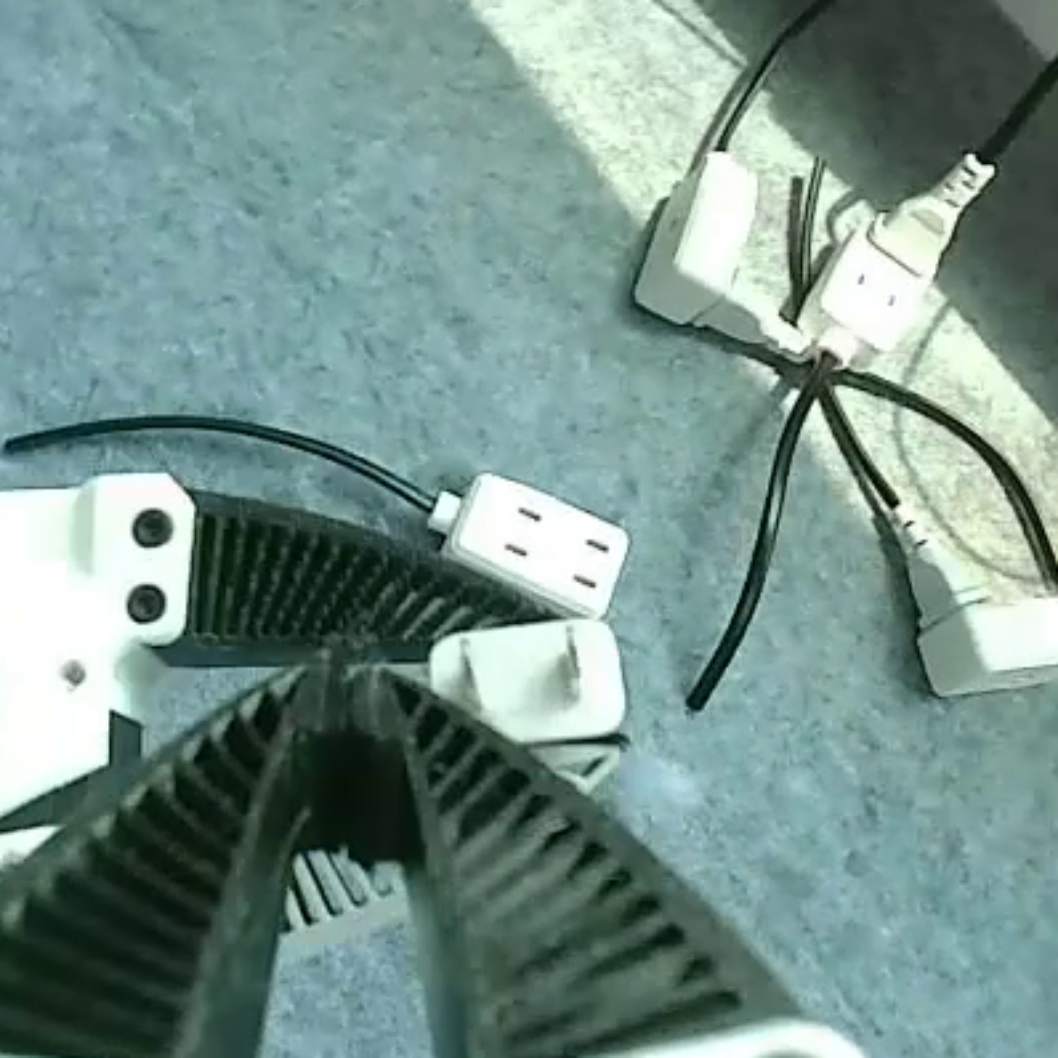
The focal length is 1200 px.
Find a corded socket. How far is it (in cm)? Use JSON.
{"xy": [540, 540], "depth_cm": 33.5}
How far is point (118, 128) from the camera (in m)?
0.376
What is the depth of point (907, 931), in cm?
35.4
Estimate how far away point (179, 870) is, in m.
0.096
